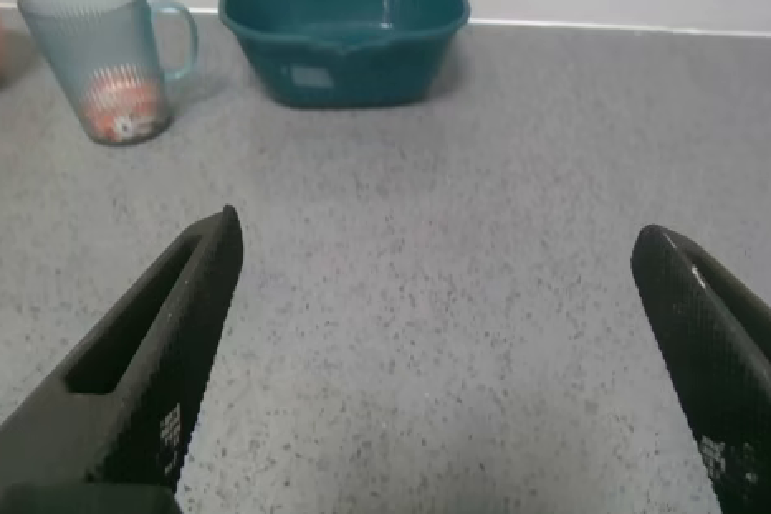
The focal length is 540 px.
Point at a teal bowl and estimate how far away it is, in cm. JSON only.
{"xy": [341, 22], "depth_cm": 57.5}
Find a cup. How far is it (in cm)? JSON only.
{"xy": [103, 65], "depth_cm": 38.7}
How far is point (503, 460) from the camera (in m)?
0.269
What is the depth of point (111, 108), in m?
0.411
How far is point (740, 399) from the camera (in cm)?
8.4
